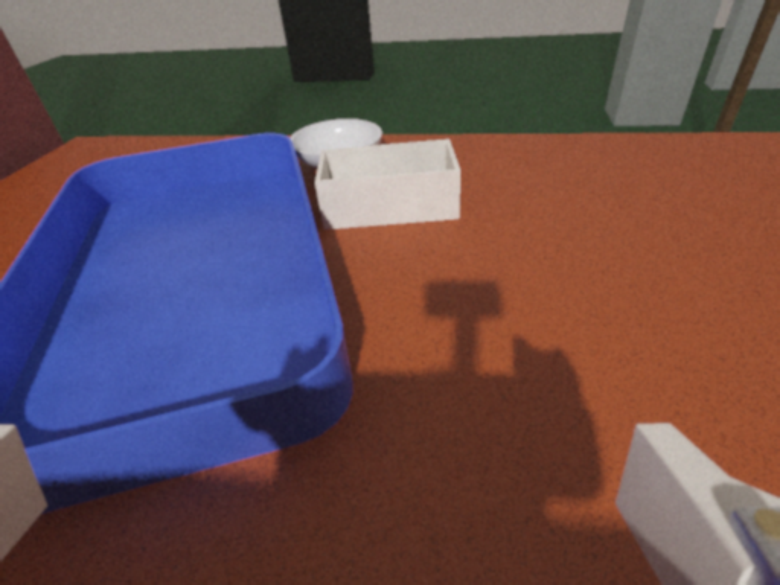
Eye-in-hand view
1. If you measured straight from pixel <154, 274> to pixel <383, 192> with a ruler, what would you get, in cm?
approximately 19.4 centimetres
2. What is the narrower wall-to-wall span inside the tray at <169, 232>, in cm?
approximately 19.8 centimetres
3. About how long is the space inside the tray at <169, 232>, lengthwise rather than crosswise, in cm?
approximately 33.3 centimetres
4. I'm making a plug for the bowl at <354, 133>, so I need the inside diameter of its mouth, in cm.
approximately 9.2 centimetres
